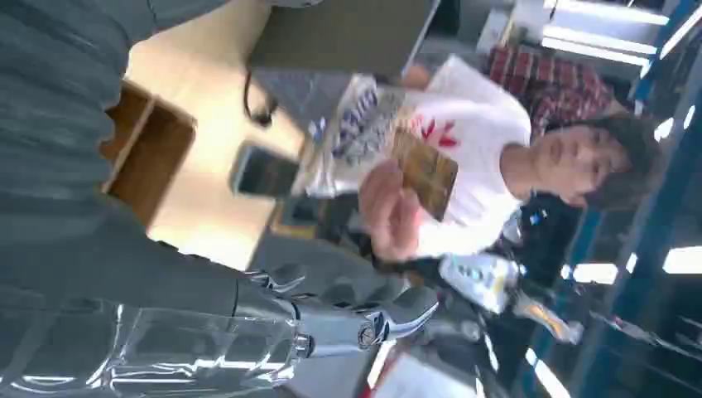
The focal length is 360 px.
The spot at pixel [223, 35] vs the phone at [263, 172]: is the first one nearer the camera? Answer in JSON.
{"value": true}

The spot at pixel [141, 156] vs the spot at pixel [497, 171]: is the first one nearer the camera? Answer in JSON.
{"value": true}

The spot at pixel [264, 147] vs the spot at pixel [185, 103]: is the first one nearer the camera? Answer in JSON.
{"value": false}

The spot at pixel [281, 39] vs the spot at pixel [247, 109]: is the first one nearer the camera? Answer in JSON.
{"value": true}

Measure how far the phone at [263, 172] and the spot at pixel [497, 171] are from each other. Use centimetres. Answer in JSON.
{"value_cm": 54.6}

